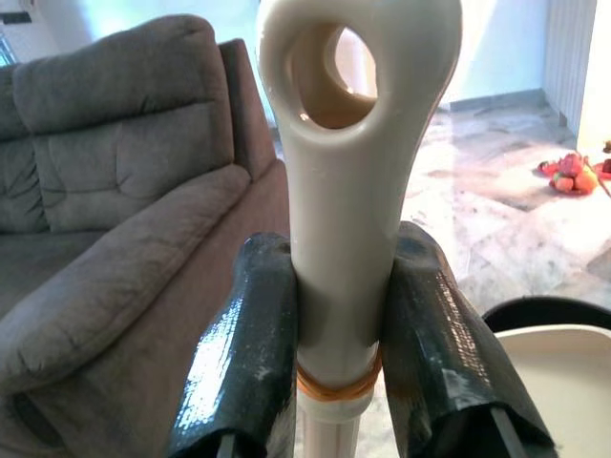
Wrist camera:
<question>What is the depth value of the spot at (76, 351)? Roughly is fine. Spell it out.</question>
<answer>fifty-seven centimetres</answer>
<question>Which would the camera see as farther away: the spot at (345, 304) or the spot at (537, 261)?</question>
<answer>the spot at (537, 261)</answer>
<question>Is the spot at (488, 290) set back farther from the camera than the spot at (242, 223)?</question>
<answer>yes</answer>
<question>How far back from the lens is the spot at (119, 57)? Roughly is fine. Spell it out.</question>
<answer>ninety-three centimetres</answer>
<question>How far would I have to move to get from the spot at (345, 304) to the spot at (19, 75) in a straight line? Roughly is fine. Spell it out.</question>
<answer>one hundred thirty-eight centimetres</answer>
